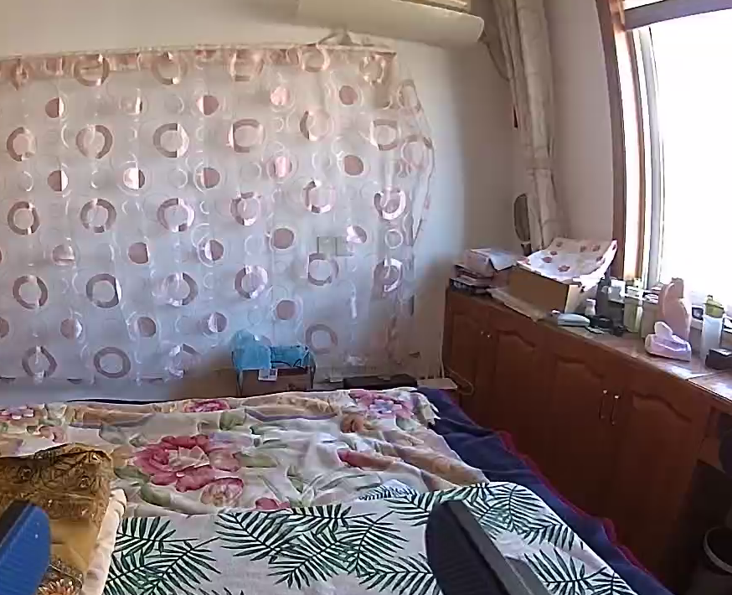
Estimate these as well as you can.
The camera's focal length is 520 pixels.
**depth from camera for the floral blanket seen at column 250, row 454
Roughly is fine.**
about 1.2 m

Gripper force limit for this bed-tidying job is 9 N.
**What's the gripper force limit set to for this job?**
9 N

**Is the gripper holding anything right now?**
No, nothing

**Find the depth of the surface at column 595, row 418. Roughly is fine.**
about 1.6 m

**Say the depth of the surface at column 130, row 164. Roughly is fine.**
about 1.8 m

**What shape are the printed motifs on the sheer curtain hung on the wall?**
They're circles and rings.

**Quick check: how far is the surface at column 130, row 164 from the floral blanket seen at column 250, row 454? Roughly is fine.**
about 1.3 m

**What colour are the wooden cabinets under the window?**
The cabinets are reddish brown.

